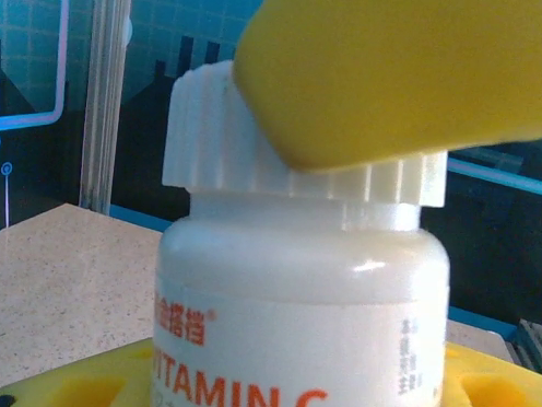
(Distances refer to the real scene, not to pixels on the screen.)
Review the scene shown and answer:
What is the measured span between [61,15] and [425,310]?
0.673 m

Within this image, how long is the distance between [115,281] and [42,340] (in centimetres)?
12.5

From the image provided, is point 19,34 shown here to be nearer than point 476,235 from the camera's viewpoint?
Yes

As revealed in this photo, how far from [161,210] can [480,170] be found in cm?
51.6

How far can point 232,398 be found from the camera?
4.7cm

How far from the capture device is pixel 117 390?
0.068m

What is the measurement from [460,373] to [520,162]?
0.613 meters

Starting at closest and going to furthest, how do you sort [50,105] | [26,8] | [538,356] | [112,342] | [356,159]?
1. [356,159]
2. [112,342]
3. [26,8]
4. [538,356]
5. [50,105]

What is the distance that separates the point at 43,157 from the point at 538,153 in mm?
706

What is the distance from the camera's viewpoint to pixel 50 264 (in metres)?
0.536

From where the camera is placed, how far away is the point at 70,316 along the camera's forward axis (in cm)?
45.3

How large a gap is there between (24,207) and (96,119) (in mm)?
176

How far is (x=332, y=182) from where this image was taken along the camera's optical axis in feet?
0.160

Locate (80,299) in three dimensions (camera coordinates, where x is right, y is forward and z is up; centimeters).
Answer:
(-21.5, 48.3, -10.8)

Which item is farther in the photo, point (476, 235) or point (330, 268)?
point (476, 235)

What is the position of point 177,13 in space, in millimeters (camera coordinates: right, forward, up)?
(-142, 644, 288)

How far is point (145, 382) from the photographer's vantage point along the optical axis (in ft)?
0.222

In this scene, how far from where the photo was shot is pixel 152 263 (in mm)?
589

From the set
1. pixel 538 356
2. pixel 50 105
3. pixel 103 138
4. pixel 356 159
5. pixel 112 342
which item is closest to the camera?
pixel 356 159

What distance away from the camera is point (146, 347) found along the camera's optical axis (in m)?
0.079

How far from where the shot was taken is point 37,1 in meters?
0.542

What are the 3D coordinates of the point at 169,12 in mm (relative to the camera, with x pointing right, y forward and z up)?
(-154, 646, 291)
